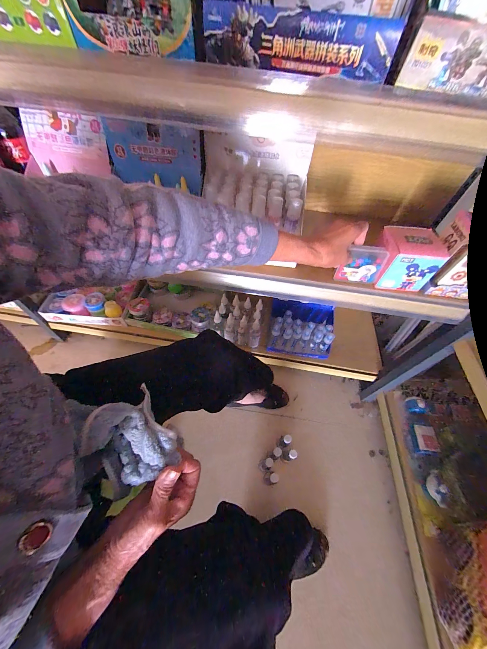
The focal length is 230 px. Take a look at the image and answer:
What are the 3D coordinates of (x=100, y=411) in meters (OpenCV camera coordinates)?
(-0.180, 0.110, 0.291)

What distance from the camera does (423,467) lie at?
1.971ft

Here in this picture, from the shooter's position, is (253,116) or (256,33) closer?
(256,33)

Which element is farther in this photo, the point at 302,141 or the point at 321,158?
the point at 321,158

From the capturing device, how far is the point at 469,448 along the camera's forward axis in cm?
57.0

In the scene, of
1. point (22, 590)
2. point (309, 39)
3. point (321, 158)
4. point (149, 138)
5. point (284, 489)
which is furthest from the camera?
point (284, 489)

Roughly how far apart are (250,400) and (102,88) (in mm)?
737

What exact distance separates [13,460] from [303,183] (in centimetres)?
61.0

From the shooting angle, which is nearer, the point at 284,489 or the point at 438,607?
the point at 438,607

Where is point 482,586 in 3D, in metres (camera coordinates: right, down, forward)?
(0.447, 0.490, 0.433)

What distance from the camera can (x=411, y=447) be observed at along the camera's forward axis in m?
0.633

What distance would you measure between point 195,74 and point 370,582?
3.471 ft

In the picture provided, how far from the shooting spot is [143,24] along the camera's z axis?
11.87 inches

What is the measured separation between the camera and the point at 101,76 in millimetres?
276

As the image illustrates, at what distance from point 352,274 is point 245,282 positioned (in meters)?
0.223

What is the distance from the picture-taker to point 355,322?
0.757 metres

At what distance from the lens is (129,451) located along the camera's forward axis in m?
0.314

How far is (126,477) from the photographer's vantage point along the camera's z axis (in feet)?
0.967

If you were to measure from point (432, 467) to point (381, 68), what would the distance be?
806mm

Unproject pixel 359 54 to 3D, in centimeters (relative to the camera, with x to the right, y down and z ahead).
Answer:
(14.0, -32.4, 27.8)

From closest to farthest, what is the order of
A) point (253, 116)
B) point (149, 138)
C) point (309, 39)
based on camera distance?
point (309, 39), point (253, 116), point (149, 138)

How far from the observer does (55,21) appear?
319mm

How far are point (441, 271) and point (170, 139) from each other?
0.582 metres
